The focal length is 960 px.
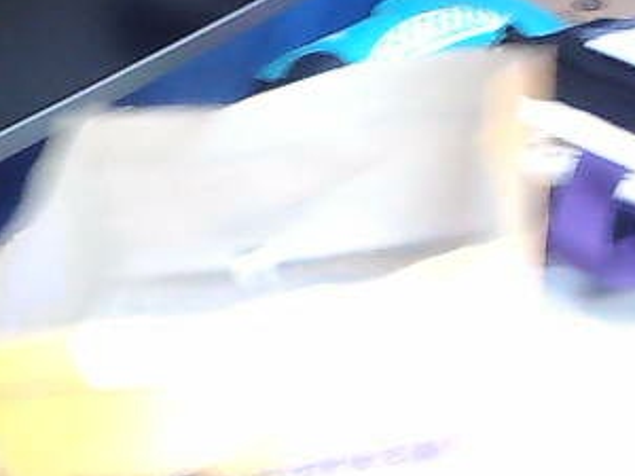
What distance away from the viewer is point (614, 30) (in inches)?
30.23

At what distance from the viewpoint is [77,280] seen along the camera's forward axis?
300 mm

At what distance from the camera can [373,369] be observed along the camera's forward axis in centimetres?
24.2

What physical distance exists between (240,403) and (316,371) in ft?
0.073

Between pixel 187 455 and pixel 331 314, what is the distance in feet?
0.202

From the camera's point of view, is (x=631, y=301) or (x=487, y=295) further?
(x=631, y=301)

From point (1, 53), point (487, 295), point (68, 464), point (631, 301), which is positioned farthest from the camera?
point (631, 301)

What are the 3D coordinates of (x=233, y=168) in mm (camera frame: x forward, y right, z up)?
(315, -28, 23)

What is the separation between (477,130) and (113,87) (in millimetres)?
279

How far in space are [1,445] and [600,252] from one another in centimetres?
41.1

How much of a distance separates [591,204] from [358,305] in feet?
1.286

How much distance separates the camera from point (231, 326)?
23.1 centimetres

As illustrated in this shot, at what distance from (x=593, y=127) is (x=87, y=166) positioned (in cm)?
40.8

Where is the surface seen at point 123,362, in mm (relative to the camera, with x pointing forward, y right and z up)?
(237, -48, -31)

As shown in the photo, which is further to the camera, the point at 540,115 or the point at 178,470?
the point at 540,115

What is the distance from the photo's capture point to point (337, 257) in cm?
34.0

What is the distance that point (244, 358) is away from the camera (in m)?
0.238

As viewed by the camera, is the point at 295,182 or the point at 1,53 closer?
the point at 295,182

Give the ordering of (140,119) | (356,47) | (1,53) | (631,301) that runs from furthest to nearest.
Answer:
1. (356,47)
2. (631,301)
3. (1,53)
4. (140,119)

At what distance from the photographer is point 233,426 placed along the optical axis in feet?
0.827

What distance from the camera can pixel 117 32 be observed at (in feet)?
1.714

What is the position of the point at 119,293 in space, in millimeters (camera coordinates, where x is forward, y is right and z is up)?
(325, -68, -19)

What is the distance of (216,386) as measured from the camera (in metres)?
0.243
